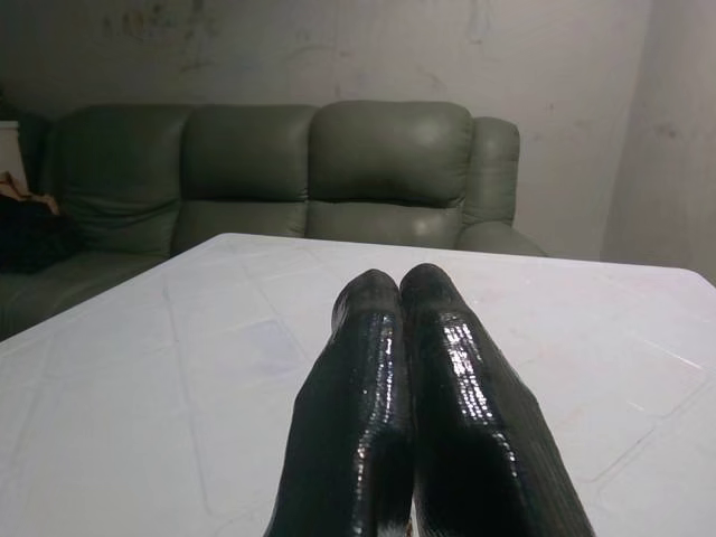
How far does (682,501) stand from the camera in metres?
0.266

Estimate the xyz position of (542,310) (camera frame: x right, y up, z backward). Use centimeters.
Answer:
(21.5, -5.5, -52.6)

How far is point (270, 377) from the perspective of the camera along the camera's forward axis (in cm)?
39.0

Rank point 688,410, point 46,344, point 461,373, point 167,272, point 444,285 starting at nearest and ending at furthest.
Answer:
point 461,373 < point 444,285 < point 688,410 < point 46,344 < point 167,272

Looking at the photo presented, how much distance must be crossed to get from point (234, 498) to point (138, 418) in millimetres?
115

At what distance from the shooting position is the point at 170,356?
421mm

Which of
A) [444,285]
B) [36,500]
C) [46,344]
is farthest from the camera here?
[46,344]

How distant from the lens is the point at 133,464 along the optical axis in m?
0.291

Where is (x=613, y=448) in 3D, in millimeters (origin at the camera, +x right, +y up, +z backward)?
(175, -125, -308)

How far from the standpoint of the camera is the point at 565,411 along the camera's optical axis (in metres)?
0.348

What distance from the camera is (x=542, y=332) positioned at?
0.470m

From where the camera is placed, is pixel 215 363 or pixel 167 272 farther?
pixel 167 272

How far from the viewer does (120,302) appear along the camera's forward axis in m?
0.540

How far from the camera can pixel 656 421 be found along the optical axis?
336 mm

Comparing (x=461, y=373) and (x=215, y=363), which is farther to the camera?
(x=215, y=363)

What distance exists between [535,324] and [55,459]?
0.435 metres

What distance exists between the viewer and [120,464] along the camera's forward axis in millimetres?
291

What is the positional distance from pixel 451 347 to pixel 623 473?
0.293 meters

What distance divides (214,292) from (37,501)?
1.060 feet

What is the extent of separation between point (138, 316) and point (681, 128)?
1.347 metres

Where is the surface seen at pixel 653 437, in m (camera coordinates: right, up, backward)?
(0.209, -0.122, -0.319)

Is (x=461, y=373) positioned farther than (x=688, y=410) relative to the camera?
No

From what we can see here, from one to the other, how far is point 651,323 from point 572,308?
0.261ft
